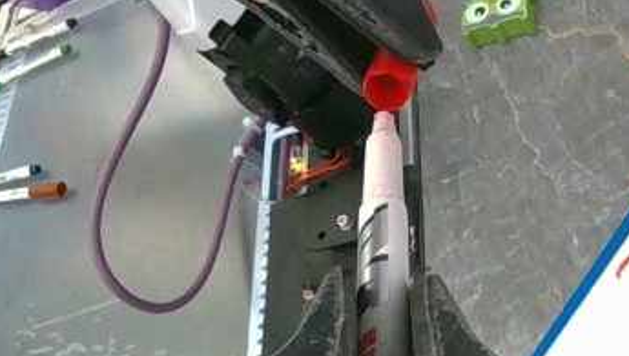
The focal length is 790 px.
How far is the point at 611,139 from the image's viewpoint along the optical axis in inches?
18.07

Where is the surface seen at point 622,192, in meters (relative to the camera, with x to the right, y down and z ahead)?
(0.179, 0.008, 0.440)

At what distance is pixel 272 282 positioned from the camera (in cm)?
55.3

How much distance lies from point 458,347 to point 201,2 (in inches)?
14.77

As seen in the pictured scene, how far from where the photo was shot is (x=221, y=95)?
68.4cm

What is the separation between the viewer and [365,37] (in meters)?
0.181

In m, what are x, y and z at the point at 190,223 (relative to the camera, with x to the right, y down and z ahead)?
(-0.095, 0.036, 0.632)

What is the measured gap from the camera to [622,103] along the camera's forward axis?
467 mm

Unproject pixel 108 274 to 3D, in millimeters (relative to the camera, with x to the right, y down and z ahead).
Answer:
(-149, 72, 597)

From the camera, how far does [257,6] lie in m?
0.171

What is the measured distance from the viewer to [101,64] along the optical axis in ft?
2.669

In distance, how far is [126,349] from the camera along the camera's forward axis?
0.604m

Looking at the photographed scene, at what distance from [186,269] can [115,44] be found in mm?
303

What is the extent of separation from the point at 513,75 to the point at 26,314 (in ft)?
1.478

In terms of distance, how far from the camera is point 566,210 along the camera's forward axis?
1.492 feet

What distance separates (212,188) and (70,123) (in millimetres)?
228

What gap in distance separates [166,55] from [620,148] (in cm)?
44.9
